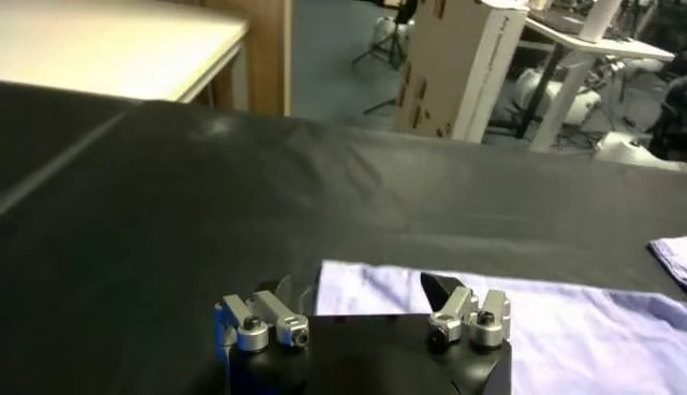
between the tall cardboard box at (456, 66) and the white table at (119, 44) which is further from camera
the tall cardboard box
Camera-to-pixel (505, 284) range? Measure in centimetres. Roughly is fine.
~30 centimeters
I'm trying to tell which is farther from the camera, pixel (176, 19) or pixel (70, 78).
pixel (176, 19)
camera to pixel (121, 372) distance pls
Measure in centimetres. Roughly is fine.
~21 centimeters
For this image, determine the depth of pixel (654, 298). Measure in centimetres. Roughly is fine.
~29 centimeters
Pixel (32, 326) is how far from the camera? Measure in centimetres. Roughly is fine.
~23 centimeters
how far the white table at (119, 44) from pixel (505, 284)
Measure in centimetres. Roughly is fine.
~77 centimeters
